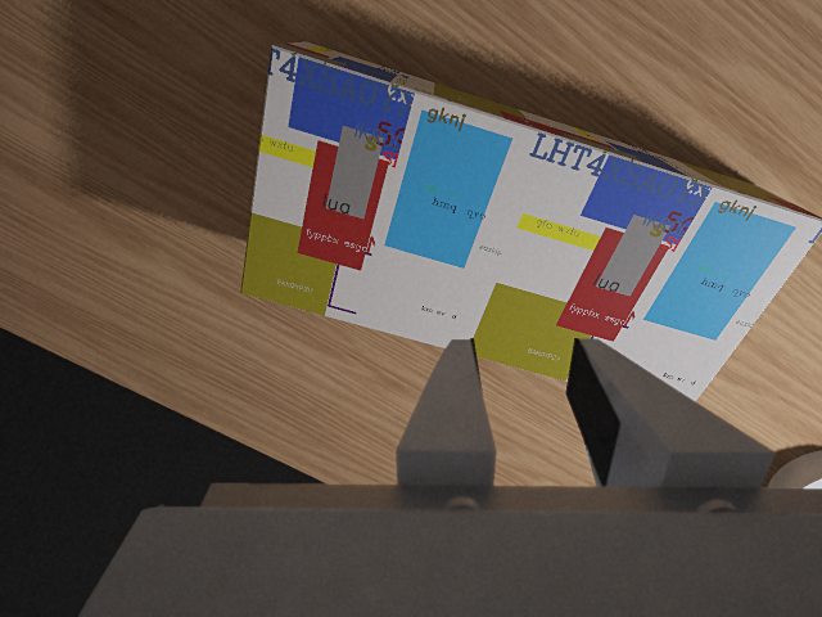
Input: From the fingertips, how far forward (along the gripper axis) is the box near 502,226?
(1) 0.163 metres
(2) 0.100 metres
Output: (2)
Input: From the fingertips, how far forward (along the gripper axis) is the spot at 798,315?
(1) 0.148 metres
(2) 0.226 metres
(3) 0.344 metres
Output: (1)
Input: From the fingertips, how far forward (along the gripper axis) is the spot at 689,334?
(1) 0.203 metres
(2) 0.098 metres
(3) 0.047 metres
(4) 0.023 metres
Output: (2)
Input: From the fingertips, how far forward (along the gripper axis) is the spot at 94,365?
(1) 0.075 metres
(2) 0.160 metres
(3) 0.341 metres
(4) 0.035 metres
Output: (2)
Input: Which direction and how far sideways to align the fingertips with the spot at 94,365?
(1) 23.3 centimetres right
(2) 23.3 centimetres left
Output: (2)
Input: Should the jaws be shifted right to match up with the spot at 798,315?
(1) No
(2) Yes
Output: (2)
